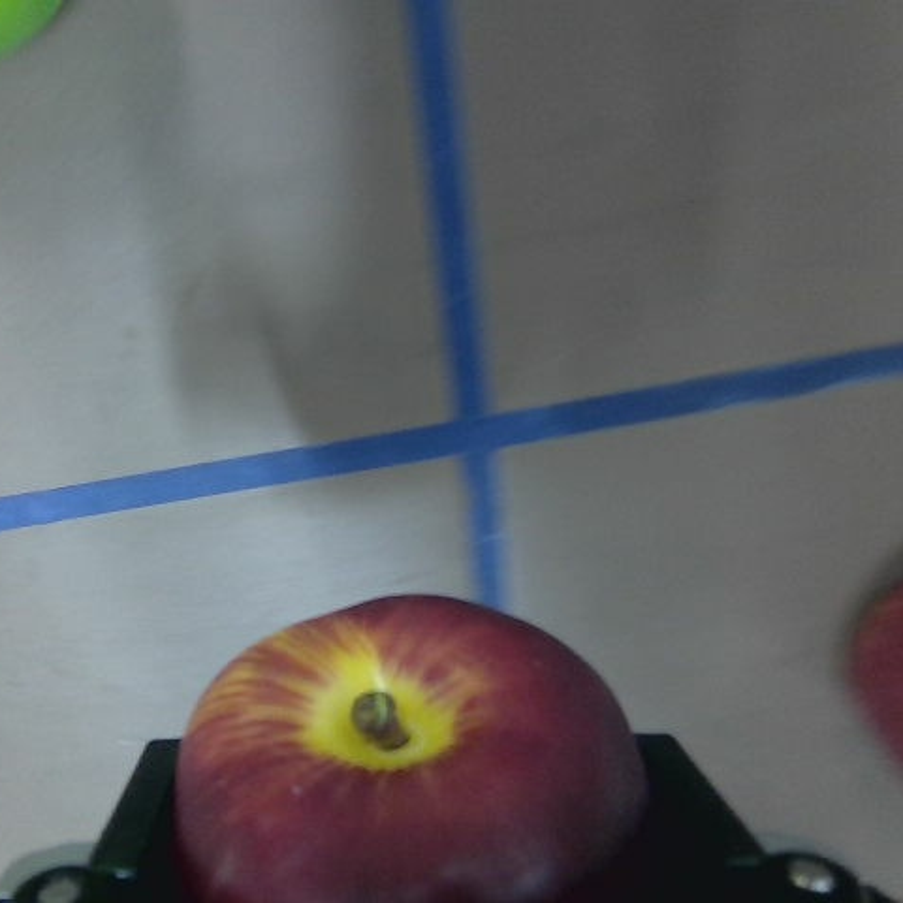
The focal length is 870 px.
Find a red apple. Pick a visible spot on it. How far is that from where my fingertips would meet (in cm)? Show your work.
Where the fingertips would meet: at (405, 767), depth ≈ 16.0 cm
Red apple: at (405, 747), depth ≈ 12.2 cm
Forward = object depth − fingertip depth = 12.2 − 16.0 = -3.8 cm
Right of the fingertips ≈ -0.3 cm
Down from the fingertips ≈ -1.6 cm
Distance = √(forward² + right² + down²) = √((-3.8)² + (-0.3)² + (-1.6)²) = 4.1 cm
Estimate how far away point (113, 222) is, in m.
0.218
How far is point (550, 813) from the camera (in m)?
0.113
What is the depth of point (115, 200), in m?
0.216
